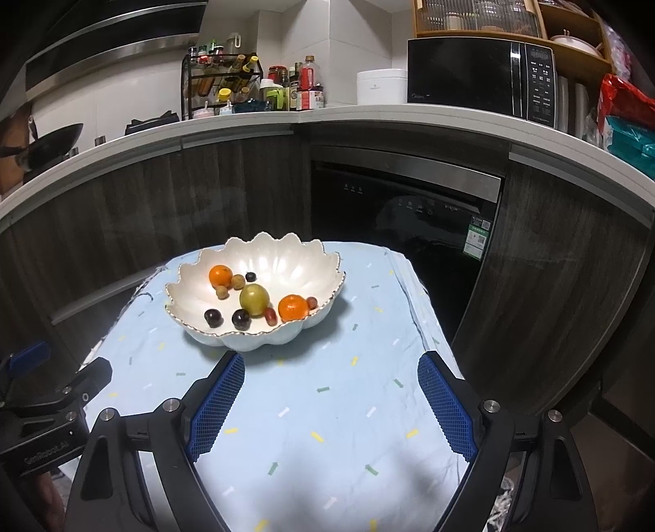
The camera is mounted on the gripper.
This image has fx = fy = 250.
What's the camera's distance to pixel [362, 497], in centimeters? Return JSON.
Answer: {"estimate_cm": 16.9}
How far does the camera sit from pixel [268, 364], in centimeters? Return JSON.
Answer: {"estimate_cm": 31.1}
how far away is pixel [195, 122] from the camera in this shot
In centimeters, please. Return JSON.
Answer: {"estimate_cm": 48.7}
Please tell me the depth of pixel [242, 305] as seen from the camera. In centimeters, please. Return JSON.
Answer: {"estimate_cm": 36.7}
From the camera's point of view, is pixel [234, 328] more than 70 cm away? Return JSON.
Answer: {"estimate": false}
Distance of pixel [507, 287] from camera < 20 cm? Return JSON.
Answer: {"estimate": false}
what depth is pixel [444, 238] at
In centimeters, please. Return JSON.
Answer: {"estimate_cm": 50.0}
